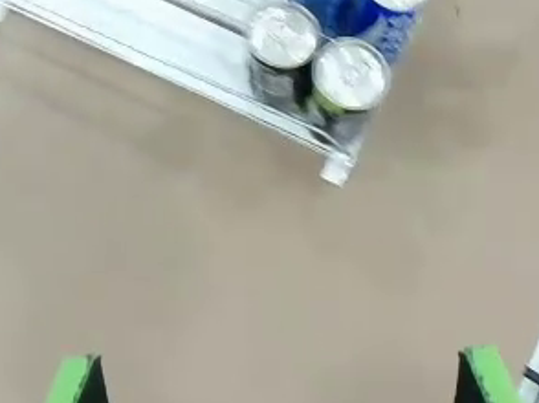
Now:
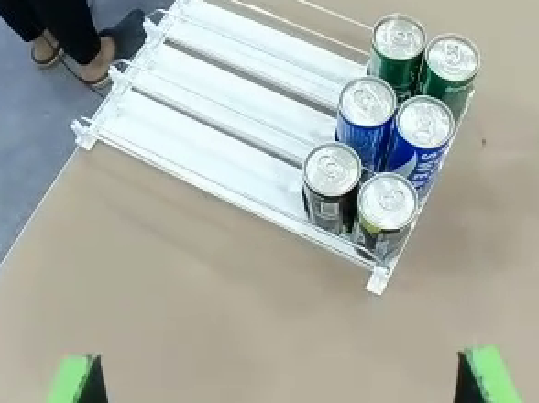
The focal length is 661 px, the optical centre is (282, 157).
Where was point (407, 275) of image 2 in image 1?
[371, 161]
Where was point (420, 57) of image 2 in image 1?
out of view
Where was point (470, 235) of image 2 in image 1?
[442, 116]
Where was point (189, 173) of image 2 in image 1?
[111, 42]
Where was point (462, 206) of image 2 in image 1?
[434, 81]
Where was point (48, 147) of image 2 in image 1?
out of view
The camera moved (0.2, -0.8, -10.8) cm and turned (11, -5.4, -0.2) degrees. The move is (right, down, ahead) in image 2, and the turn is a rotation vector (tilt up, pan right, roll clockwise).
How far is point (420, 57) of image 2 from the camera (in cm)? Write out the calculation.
Same point in image 1: out of view, so can't triangulate
Estimated depth ≈ 61.2 cm
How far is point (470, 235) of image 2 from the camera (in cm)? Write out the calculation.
Same point in image 1: (442, 116)
Lens distortion: too large to triangulate
Estimated depth ≈ 67.1 cm
